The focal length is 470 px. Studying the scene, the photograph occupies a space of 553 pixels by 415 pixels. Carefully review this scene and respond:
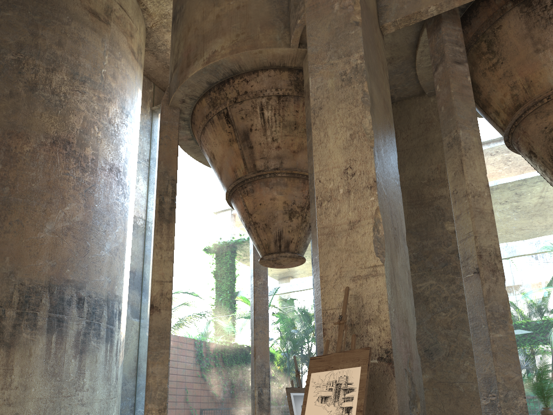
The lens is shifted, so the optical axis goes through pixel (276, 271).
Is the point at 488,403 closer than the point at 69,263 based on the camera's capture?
Yes

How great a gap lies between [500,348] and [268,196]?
14.2 feet

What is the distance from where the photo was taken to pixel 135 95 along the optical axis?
472 inches

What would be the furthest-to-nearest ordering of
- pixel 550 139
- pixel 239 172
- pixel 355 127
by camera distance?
1. pixel 239 172
2. pixel 550 139
3. pixel 355 127

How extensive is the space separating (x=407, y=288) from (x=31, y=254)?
690 centimetres

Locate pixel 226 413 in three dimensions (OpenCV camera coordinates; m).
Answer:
(-3.64, 10.35, 34.62)

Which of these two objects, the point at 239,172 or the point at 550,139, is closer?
the point at 550,139

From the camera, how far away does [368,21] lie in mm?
5351

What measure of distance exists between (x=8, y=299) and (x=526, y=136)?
8.57 metres

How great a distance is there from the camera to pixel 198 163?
2632 centimetres

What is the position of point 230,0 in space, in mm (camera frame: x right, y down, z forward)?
(-725, -4312, 7543)

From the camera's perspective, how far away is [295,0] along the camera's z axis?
22.7 ft

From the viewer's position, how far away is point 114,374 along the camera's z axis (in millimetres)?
9926

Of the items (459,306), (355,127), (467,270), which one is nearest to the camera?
(355,127)

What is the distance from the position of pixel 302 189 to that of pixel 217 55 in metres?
2.45

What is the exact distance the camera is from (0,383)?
7833 mm

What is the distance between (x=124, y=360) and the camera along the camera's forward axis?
491 inches

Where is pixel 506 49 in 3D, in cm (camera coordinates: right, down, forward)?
(304, -292, 626)

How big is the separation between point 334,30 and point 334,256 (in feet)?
8.40

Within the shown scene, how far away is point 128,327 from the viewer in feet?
41.9

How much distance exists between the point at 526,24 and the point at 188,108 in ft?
17.5

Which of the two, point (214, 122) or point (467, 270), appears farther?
point (214, 122)

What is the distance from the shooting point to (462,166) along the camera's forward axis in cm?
556
